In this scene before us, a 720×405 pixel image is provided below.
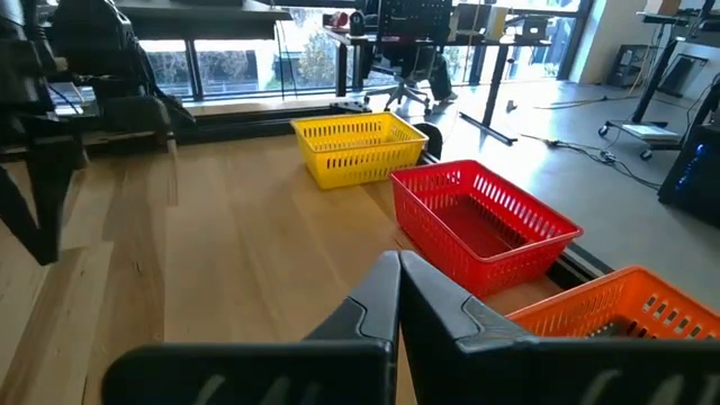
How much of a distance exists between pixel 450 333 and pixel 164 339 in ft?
0.855

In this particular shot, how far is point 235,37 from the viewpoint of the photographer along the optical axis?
2.883 feet

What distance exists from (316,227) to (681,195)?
2.700 m

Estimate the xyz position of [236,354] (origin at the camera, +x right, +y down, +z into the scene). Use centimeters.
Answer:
(-1.2, 1.5, 3.5)

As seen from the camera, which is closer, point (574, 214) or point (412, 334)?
point (412, 334)

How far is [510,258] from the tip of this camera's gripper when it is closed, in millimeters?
193

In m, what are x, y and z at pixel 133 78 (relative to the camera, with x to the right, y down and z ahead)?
(-0.307, -0.164, 0.474)

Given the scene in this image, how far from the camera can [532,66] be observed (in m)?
4.695

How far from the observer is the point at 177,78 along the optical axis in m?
3.336

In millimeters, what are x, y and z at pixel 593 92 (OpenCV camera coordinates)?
(2854, -1389, 4559)

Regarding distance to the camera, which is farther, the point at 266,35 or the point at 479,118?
the point at 479,118

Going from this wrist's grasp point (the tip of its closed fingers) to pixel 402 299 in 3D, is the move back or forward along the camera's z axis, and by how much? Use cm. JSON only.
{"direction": "back", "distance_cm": 2.4}

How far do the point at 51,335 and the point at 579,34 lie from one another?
19.288 ft

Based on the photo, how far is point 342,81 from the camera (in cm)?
255.5

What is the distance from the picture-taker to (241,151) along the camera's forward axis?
0.527 metres

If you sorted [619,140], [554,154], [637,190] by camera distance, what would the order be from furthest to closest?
[619,140], [554,154], [637,190]

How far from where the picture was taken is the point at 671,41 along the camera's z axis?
2856 mm

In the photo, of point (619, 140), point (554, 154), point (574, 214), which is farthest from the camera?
point (619, 140)

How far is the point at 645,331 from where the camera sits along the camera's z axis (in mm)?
266

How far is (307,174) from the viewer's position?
47.9 cm

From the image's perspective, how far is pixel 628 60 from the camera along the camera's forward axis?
4797mm

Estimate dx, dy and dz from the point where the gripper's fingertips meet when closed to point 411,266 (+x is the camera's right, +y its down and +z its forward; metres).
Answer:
(0.000, -0.003, -0.018)

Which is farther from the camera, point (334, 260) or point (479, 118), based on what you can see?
point (479, 118)

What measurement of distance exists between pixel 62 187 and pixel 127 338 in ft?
0.370

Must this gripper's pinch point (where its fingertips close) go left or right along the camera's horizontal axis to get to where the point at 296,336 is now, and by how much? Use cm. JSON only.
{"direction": "left", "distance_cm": 6.2}

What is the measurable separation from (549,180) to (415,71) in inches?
45.73

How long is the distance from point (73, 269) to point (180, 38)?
701mm
